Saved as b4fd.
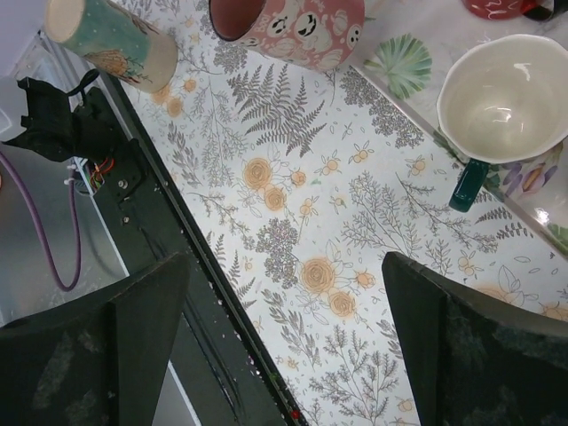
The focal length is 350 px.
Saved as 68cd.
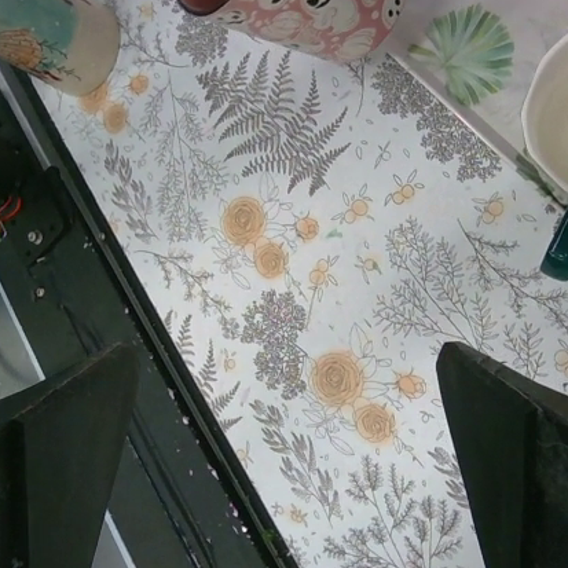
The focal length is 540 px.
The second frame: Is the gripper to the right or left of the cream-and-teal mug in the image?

right

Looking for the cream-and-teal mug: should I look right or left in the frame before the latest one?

left

